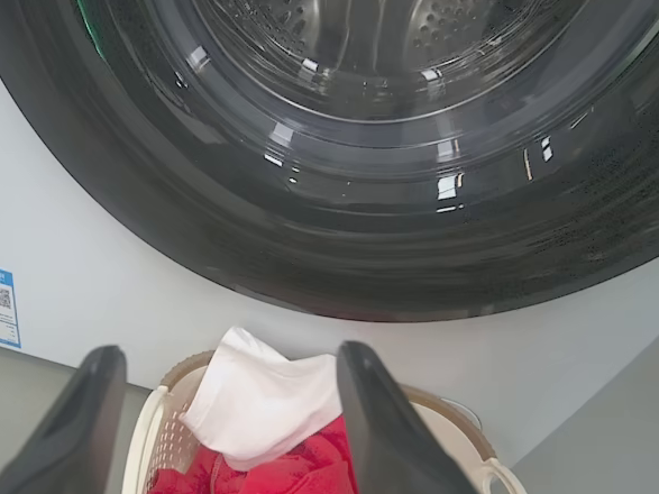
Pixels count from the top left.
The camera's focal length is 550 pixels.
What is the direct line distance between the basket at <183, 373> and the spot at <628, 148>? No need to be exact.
35 centimeters or so.
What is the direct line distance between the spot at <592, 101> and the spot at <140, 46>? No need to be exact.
28 centimeters or so.
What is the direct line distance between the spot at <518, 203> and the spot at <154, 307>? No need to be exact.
31 centimeters or so.
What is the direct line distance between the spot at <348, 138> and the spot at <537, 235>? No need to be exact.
14 centimeters or so.
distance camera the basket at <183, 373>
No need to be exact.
The depth is 45 centimeters.
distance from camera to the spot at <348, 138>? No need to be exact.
The spot at <348, 138> sits about 39 centimeters away.
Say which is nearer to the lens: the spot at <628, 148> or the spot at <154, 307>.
I'd say the spot at <628, 148>.
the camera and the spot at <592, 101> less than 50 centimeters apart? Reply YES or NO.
YES
